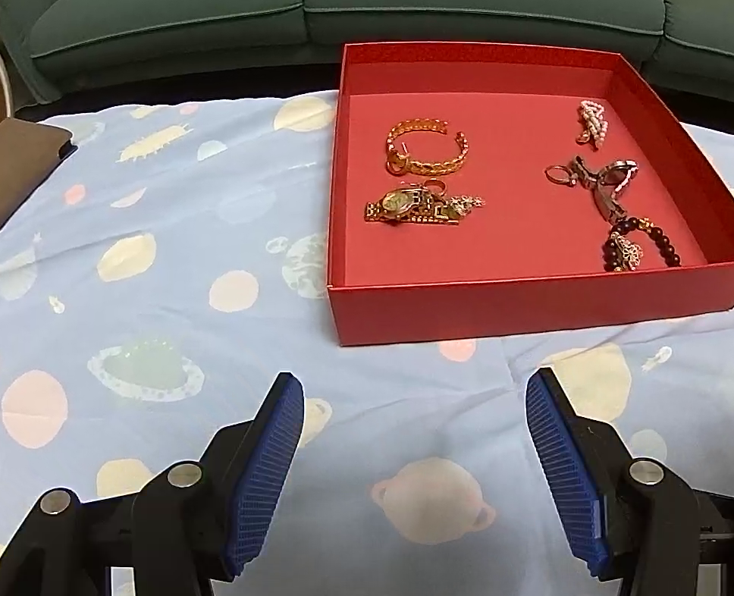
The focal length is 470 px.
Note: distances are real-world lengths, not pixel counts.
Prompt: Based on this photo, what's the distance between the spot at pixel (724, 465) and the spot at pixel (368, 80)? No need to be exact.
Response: 37 cm

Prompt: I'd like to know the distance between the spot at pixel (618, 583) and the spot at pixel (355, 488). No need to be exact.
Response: 12 cm

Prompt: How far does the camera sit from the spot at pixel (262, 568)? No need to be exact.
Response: 17 cm

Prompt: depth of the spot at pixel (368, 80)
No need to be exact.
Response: 36 cm

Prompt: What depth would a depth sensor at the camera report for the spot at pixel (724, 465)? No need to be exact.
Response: 18 cm

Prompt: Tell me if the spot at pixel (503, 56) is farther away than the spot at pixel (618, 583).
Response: yes

